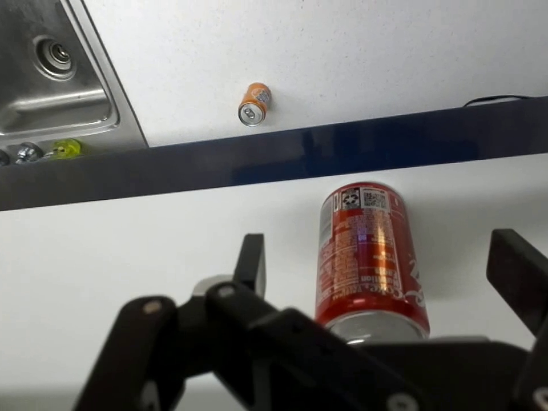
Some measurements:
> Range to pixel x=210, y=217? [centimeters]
Estimated at 29.7 centimeters.
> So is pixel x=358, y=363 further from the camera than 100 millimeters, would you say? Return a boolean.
False
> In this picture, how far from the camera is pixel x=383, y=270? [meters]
Roughly 0.208 meters.
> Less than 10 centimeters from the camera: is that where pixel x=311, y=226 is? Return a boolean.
False
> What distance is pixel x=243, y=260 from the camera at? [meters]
About 0.138 meters from the camera.
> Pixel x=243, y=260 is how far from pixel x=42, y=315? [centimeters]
They're about 33.4 centimeters apart.
